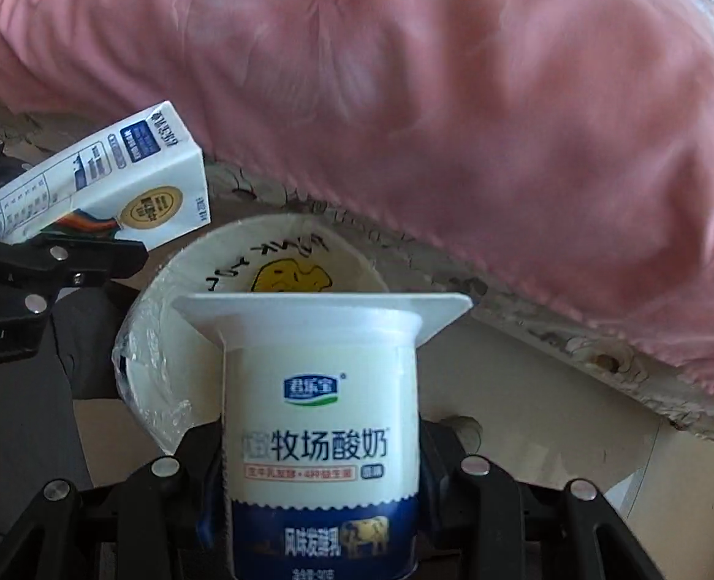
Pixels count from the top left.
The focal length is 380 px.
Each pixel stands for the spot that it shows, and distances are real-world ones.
What is the direct line distance between point [210, 275] and point [188, 287]? A rough figure will do. Answer: about 1 inch
Does point [210, 275] or point [413, 520] sit farther from the camera? Answer: point [210, 275]
Please report the distance between the lens and point [222, 252]. A rough figure will do. Answer: about 13 inches
Can you tell me whether point [145, 255] or point [188, 287] is closer to the camera? Answer: point [145, 255]
Range to point [430, 392]? A rough figure will do. Answer: about 22 inches
Need depth of point [119, 209] from the camera. A rough figure will do. Answer: about 4 inches
